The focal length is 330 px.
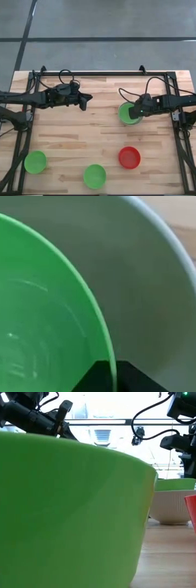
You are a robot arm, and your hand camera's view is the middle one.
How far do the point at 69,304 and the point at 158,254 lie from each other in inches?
3.13

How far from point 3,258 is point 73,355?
0.048m

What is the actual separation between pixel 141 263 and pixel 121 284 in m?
0.017

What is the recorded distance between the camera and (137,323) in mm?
194

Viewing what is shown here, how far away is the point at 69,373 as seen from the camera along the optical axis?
134 millimetres

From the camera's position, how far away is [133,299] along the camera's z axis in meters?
0.194

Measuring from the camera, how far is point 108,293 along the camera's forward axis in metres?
0.196

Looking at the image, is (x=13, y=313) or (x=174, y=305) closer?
(x=13, y=313)

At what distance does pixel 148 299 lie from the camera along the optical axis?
0.632 ft

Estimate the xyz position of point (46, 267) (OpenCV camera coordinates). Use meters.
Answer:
(-0.019, -0.010, 0.125)

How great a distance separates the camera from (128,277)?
0.635ft

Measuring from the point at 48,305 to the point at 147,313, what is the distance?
0.251ft

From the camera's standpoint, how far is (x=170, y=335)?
0.191m

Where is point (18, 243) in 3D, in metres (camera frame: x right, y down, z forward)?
(-0.028, -0.018, 0.118)

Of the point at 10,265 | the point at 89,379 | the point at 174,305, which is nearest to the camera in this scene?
the point at 89,379

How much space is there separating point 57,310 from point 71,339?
13mm

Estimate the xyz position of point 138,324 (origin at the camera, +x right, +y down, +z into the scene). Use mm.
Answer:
(24, 18, 194)

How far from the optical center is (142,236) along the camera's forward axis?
192mm

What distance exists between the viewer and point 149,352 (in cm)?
19.3

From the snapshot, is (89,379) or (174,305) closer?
(89,379)

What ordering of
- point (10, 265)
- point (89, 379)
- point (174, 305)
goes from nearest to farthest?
1. point (89, 379)
2. point (10, 265)
3. point (174, 305)
